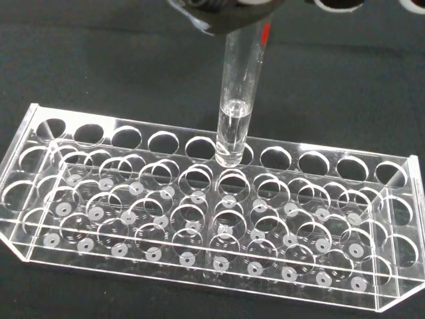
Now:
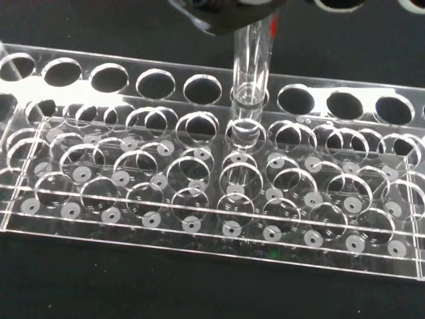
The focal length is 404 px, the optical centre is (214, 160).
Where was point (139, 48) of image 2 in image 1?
[146, 106]
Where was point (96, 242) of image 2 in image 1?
[106, 273]
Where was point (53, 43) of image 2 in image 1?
[73, 100]
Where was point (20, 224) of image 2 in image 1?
[41, 256]
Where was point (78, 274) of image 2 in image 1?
[90, 300]
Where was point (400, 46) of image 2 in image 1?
[366, 111]
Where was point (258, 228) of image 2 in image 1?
[244, 264]
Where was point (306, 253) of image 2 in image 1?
[283, 286]
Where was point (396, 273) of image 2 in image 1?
[358, 305]
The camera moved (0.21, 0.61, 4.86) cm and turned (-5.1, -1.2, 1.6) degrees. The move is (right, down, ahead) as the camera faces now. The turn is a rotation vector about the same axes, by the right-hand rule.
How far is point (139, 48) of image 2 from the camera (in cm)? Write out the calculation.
Same point in image 1: (146, 106)
Lens distortion: small
Corrected for the turn = (146, 106) rotated by (5.1, 1.2, -1.6) degrees = (152, 71)
Parallax in y = 71 - 48 = 23 px
Pixels from centre = 71 - 160 = -89 px
Depth = (focal length * move down - pixels from centre * move ahead) / parallax = (404 * 0.61 - (-89) * 4.86) / 23 = (246.44 - (-432.54)) / 23 = 678.98 / 23 = 29.5 cm
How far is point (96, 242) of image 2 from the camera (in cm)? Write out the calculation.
Same point in image 1: (106, 273)
Lens distortion: small
Corrected for the turn = (106, 273) rotated by (5.1, 1.2, -1.6) degrees = (120, 237)
Parallax in x = 120 - 96 = 24 px
Pixels from centre = 120 - 214 = -94 px
Depth = (focal length * move right - pixels from centre * move ahead) / parallax = (404 * 0.21 - (-94) * 4.86) / 24 = (84.84 - (-456.84)) / 24 = 541.68 / 24 = 22.6 cm
